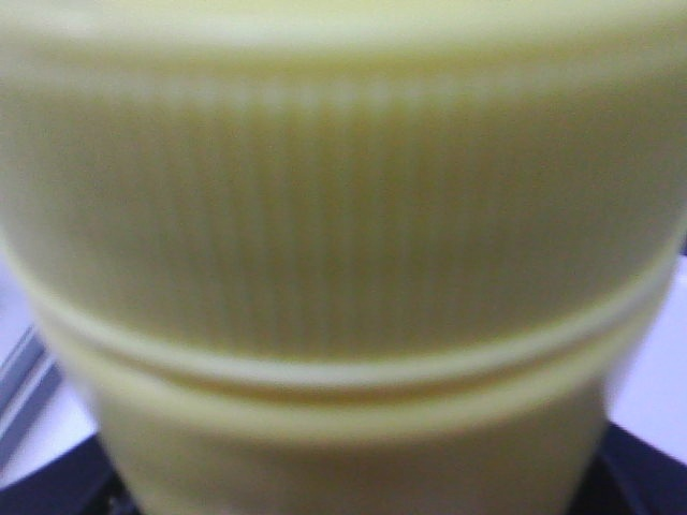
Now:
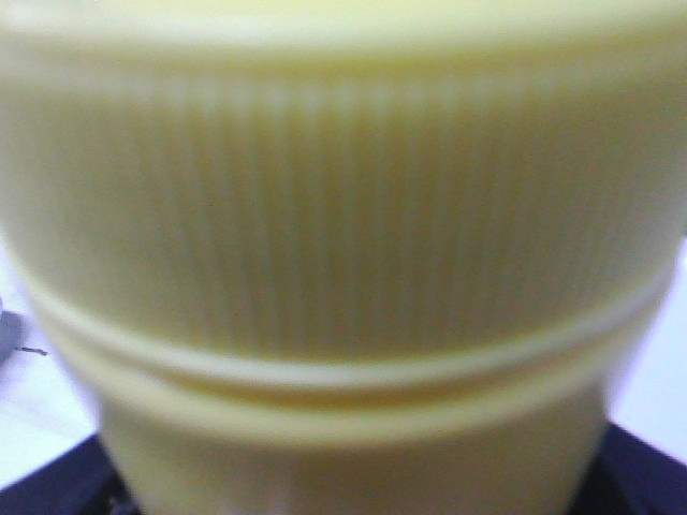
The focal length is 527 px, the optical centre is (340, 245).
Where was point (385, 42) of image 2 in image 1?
moved
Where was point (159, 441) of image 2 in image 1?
moved
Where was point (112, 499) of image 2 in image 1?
on the gripper
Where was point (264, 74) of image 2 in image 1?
moved
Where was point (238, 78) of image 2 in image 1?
moved
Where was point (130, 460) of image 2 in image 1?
moved
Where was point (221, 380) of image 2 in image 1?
moved
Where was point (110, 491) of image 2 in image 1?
on the gripper
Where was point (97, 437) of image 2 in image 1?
on the gripper
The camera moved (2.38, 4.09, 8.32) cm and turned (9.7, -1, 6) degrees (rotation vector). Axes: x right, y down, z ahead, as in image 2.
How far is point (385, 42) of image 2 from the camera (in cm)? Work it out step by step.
In image 1: it moved, so can't triangulate
Depth ≈ 7.0 cm
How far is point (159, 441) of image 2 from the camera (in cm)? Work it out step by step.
In image 1: it moved, so can't triangulate
Depth ≈ 6.7 cm
